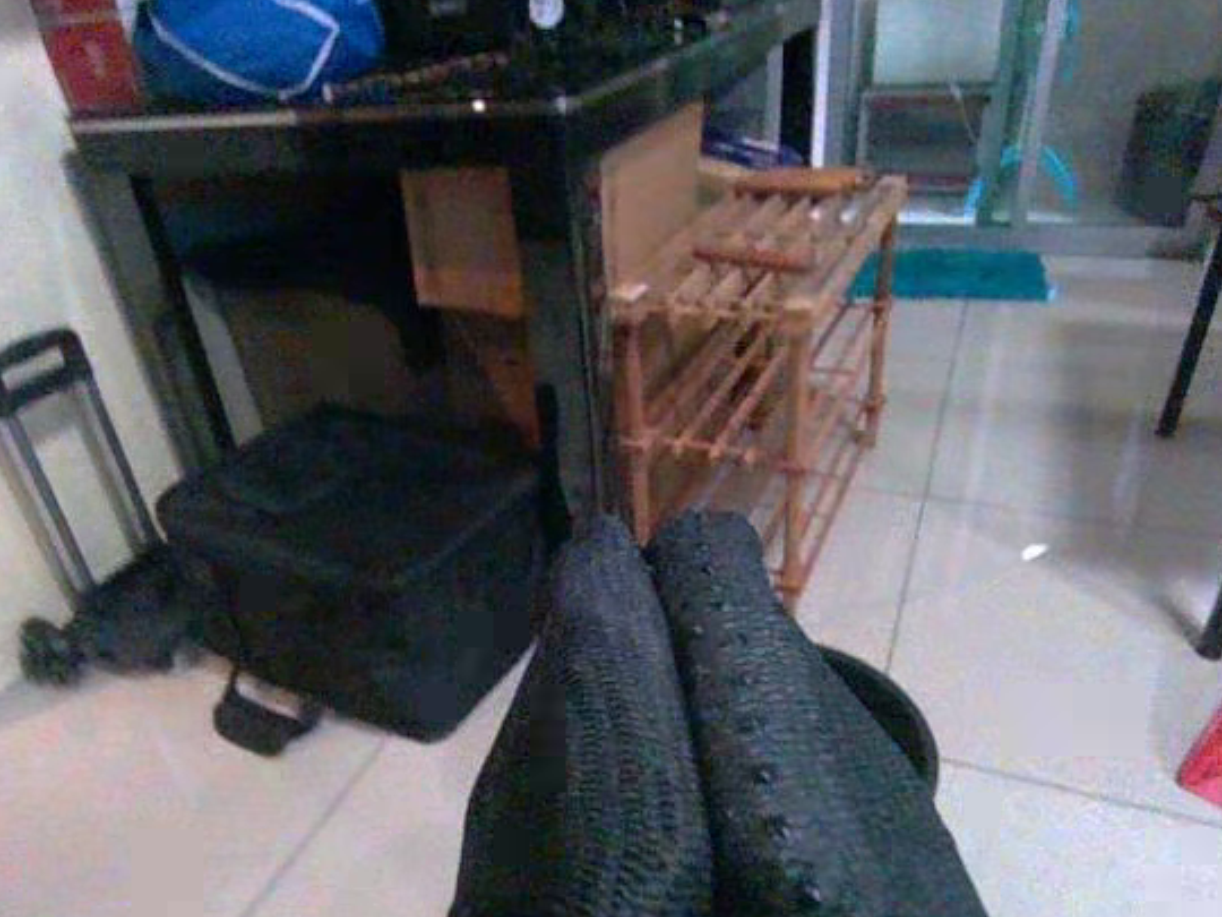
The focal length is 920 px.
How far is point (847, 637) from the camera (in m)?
1.14
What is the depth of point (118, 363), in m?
1.26
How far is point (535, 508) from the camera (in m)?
1.10
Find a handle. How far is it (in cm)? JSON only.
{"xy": [5, 399], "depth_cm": 109.1}
